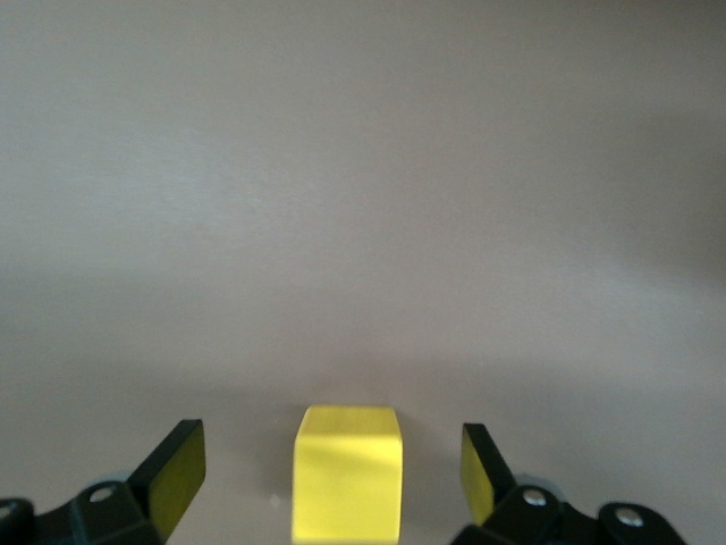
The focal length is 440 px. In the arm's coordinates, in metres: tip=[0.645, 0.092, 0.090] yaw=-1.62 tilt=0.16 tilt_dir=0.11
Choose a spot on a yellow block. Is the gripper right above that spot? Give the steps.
Yellow block: at (346, 472)
Going straight down, the gripper lands at: (349, 385)
Gap right in the picture ≈ 0.000 m
Gap up in the picture ≈ -0.026 m
Picture right, in the arm's axes = (cos(yaw), sin(yaw)) = (cos(-1.62), sin(-1.62)) = (-0.049, -0.999)
Picture up, in the arm's axes = (-sin(yaw), cos(yaw)) = (0.999, -0.049)
Move = gap right × picture right + gap up × picture up = 0.000 × (-0.049, -0.999) + (-0.026) × (0.999, -0.049) = (-0.026, 0.001) m
New position = tip + move = (0.645, 0.092) + (-0.026, 0.001) = (0.619, 0.093) m
Distance to move = √((-0.026)² + 0.001²) = 0.026 m
Lined up (within 0.02 m)? 0.026 ≥ 0.02, so no
